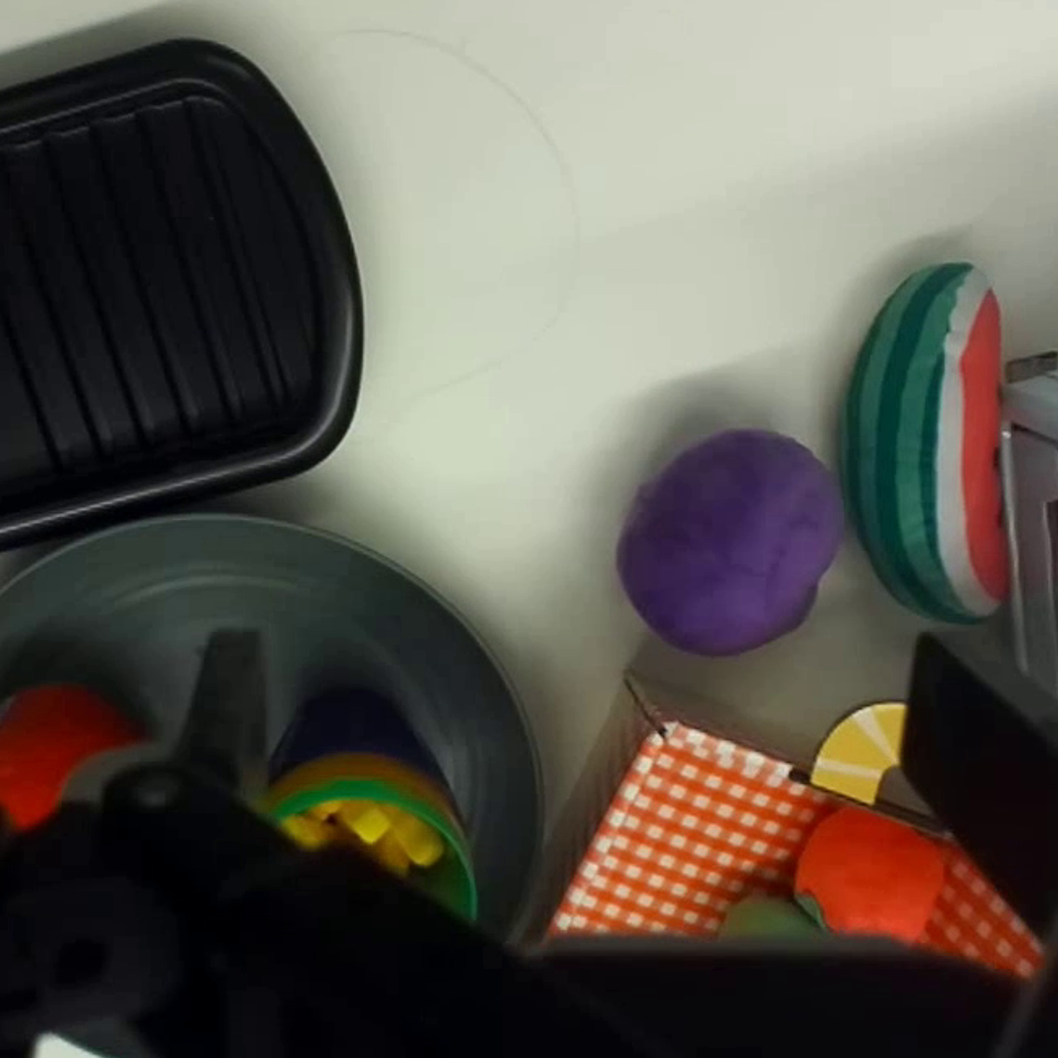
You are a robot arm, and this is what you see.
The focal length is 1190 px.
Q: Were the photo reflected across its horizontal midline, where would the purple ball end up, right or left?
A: right
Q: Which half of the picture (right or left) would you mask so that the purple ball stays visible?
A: left
